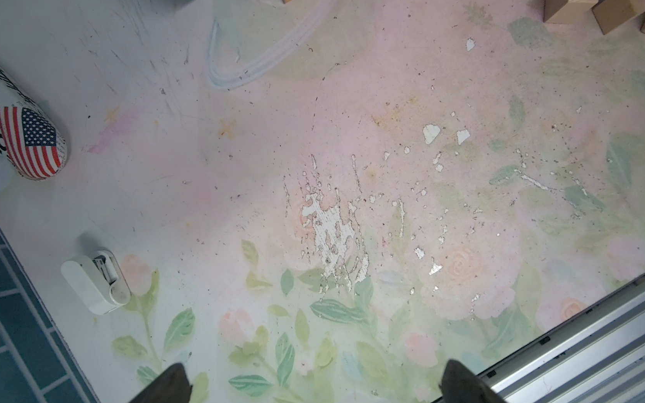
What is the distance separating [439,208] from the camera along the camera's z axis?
29.4 centimetres

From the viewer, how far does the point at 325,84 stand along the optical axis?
0.977ft

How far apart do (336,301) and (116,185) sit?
0.283 meters

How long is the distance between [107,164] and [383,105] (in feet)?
1.052

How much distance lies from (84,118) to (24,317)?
0.246 meters

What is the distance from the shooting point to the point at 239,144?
0.970 ft

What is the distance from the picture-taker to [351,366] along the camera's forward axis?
0.944ft

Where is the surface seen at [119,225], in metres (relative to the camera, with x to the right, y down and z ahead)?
(-0.236, 0.026, 0.293)

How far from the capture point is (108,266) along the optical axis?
28.4 centimetres

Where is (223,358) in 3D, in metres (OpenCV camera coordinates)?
(-0.114, 0.170, 0.288)

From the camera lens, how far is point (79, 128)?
0.296 metres

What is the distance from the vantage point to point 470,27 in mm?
300

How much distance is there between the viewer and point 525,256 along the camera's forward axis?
293mm

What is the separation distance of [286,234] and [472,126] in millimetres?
235
